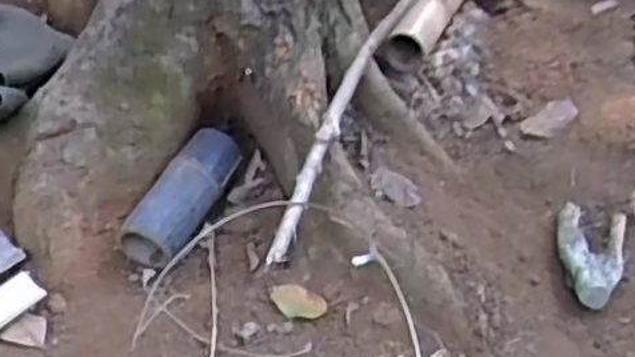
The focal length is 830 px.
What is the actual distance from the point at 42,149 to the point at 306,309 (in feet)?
1.478

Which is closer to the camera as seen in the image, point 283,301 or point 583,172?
point 283,301

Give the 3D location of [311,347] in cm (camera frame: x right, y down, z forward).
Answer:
(-0.8, 23.1, 112.5)

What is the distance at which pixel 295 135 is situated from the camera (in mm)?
1277

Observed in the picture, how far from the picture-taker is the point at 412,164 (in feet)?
4.387

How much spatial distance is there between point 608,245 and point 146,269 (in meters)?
0.702

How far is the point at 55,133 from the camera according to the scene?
4.107 feet

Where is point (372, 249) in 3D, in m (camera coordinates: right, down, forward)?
(0.077, 0.099, 1.147)

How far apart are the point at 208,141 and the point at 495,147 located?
0.477 meters

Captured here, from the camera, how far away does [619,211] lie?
4.221ft

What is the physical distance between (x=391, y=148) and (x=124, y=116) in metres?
0.424

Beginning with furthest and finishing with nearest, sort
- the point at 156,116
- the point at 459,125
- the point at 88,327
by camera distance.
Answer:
the point at 459,125 → the point at 156,116 → the point at 88,327

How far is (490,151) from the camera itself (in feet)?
4.558

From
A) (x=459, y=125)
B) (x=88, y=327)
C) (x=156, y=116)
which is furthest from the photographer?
(x=459, y=125)

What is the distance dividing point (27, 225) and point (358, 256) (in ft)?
1.612

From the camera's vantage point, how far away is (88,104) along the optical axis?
125.1 centimetres

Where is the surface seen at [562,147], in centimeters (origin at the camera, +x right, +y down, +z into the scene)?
(41.1, -5.2, 138.6)

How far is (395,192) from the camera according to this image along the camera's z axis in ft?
4.102

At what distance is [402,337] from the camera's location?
112.8 cm

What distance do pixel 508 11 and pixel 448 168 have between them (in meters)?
0.485

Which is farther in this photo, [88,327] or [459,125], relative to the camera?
[459,125]

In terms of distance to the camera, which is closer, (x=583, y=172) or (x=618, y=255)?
(x=618, y=255)

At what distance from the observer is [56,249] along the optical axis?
1222mm
